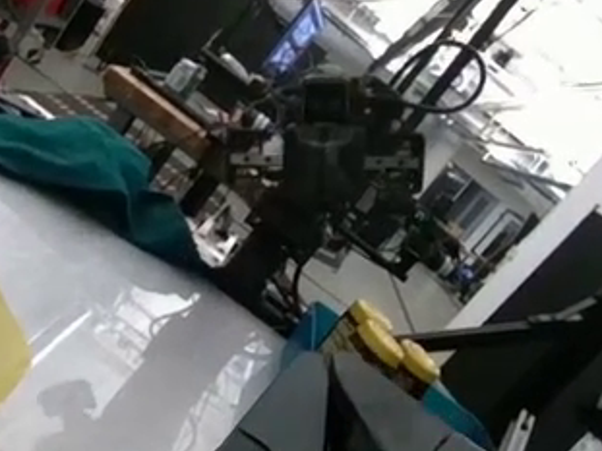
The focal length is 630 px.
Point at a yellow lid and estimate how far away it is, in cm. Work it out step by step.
Pixel: (374, 337)
Endpoints: (363, 324), (398, 363)
Apparent size = sqrt((398 - 363)^2 + (363 - 324)^2) = 52 px
Actual size: about 4.9 cm
Depth = focal length * actual size / apparent size = 630 * 4.9 / 52 = 59.4 cm
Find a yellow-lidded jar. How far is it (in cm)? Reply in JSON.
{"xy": [417, 374], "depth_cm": 60.9}
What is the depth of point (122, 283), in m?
0.60
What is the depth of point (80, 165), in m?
0.66
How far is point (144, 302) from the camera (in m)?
0.60
